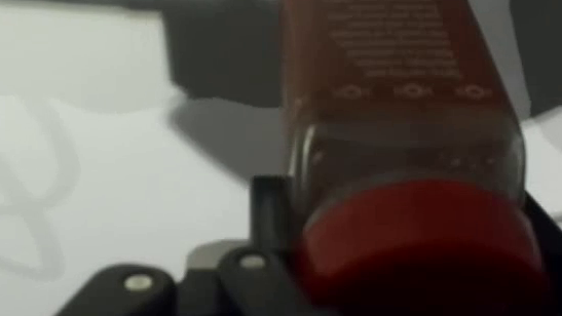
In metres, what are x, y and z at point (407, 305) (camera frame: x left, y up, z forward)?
(-0.021, -0.025, 0.129)

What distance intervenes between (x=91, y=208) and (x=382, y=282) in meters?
0.169

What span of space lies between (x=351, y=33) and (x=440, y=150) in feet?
0.113

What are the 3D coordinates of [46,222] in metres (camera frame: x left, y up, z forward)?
(0.087, -0.024, 0.277)

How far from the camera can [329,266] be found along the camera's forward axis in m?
0.127

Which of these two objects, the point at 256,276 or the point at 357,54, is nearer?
the point at 256,276

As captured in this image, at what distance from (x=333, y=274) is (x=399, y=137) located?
0.099 feet

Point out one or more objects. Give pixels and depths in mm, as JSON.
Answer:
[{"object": "red-capped bottle", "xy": [400, 45], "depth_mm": 157}]

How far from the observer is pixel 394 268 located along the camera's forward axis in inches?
4.94

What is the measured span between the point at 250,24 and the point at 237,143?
0.048 metres

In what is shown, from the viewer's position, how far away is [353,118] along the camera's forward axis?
142 millimetres

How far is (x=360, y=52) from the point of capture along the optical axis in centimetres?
15.4

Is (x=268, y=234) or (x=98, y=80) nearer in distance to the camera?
(x=268, y=234)

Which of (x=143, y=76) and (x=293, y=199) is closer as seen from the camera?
(x=293, y=199)

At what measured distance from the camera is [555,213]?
279 mm

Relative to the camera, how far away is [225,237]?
0.284 m

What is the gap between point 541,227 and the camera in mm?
143

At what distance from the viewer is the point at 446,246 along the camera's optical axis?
0.410ft
